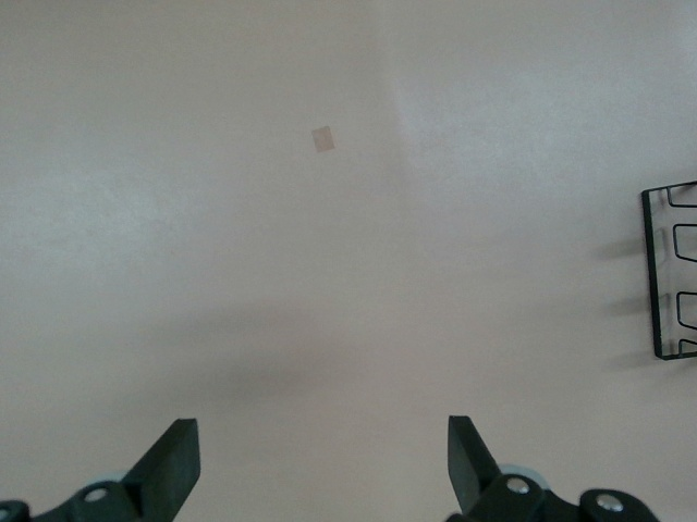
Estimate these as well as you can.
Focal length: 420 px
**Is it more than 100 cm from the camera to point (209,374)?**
no

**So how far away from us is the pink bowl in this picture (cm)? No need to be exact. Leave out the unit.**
pink bowl not found

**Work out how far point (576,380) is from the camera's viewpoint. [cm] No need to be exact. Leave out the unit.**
57

